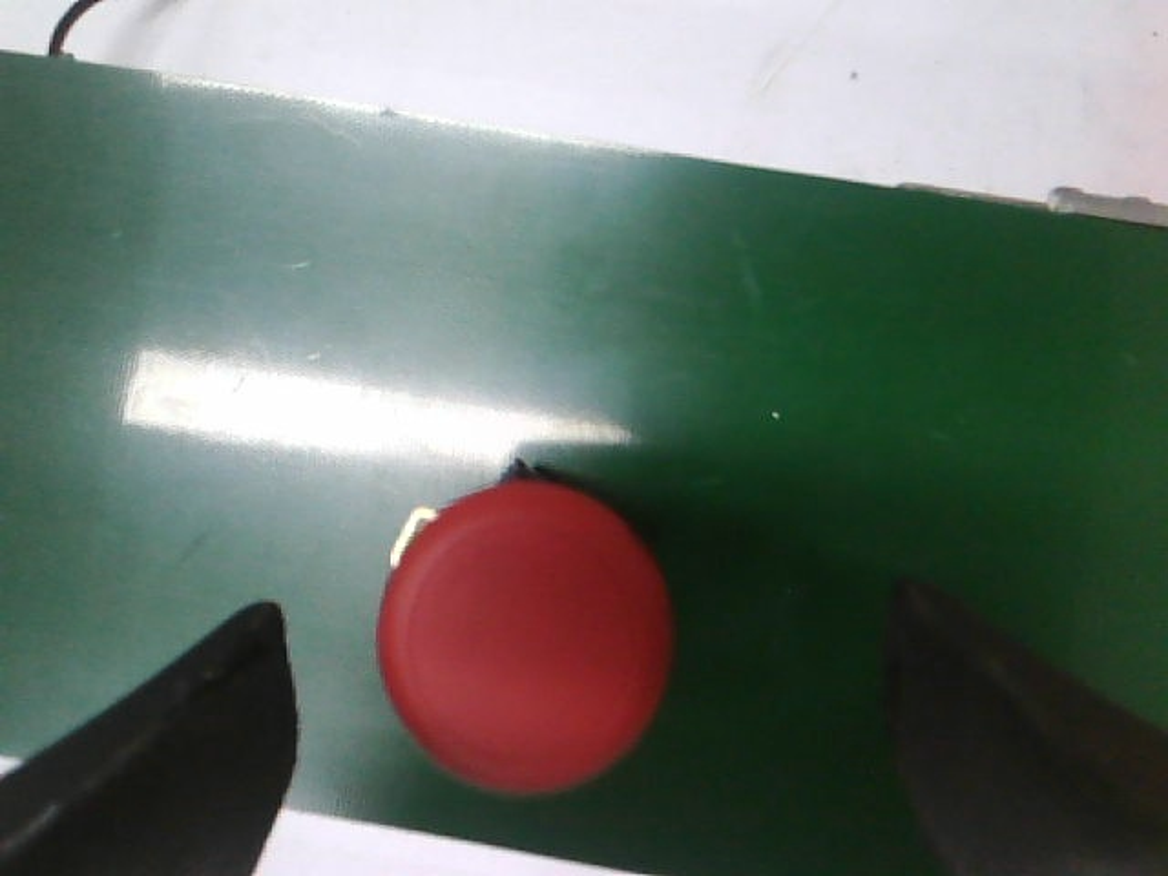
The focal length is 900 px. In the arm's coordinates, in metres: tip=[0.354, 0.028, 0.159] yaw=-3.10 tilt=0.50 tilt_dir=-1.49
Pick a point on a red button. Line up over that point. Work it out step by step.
Red button: at (524, 628)
Spot straight below the gripper: (602, 653)
Gap right in the picture ≈ -0.011 m
Gap up in the picture ≈ 0.003 m
Picture right, in the arm's axes = (cos(yaw), sin(yaw)) = (cos(-3.10), sin(-3.10)) = (-0.999, -0.042)
Picture up, in the arm's axes = (-sin(yaw), cos(yaw)) = (0.042, -0.999)
Move = gap right · picture right + gap up · picture up = -0.011 · (-0.999, -0.042) + 0.003 · (0.042, -0.999) = (0.011, -0.003) m
Target = tip + move = (0.354, 0.028) + (0.011, -0.003) = (0.365, 0.025) m
Length of the move = √(0.011² + (-0.003)²) = 0.011 m
Lined up before the move (within 0.02 m)? 0.011 < 0.02, so yes
